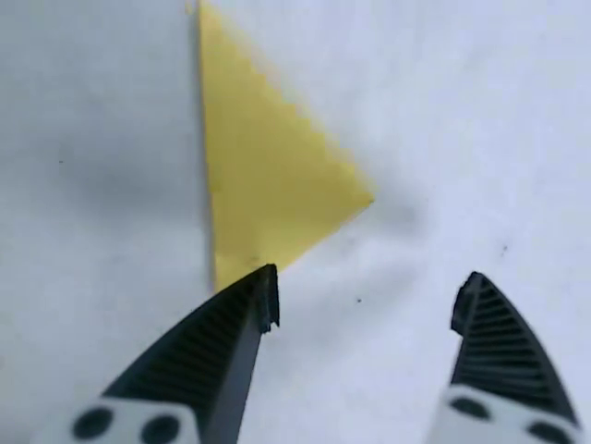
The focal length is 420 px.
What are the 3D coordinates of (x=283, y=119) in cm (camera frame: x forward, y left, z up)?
(12.1, 0.6, 3.0)

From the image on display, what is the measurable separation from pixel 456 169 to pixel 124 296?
0.12 meters

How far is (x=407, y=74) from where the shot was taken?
11.4cm

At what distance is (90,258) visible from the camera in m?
0.15

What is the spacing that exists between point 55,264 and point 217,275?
2.28 inches

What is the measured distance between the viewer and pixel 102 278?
0.496 ft

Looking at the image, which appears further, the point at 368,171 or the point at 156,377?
the point at 368,171

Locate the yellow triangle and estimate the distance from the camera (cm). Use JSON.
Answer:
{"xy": [259, 177], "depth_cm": 13.0}

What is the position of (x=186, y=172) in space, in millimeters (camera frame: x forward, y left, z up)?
(130, 37, 16)

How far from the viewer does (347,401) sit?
0.17 m

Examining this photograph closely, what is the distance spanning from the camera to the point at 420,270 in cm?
14.2

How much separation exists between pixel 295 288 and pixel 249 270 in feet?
0.06

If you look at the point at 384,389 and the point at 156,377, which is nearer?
the point at 156,377

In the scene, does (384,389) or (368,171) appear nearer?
(368,171)

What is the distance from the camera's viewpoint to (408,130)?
0.396 ft

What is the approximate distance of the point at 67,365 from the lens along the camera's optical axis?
173mm

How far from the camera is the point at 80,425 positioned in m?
0.07

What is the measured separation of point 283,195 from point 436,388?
0.331ft
